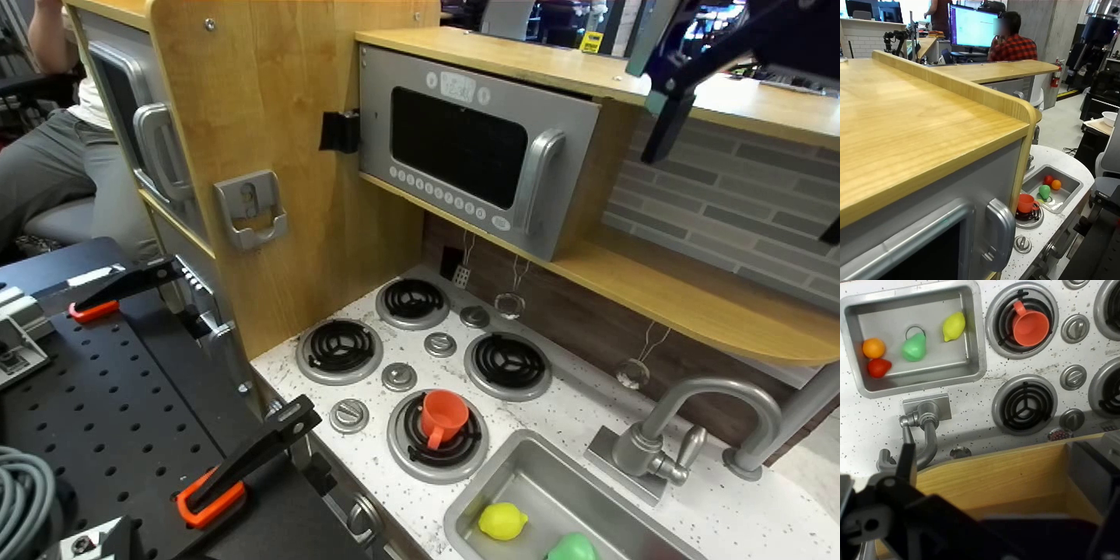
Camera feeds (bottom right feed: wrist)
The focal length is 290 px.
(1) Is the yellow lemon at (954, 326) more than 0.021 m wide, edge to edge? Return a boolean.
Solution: True
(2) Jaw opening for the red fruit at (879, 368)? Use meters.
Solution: 0.043
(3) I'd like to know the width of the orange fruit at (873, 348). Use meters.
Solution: 0.044
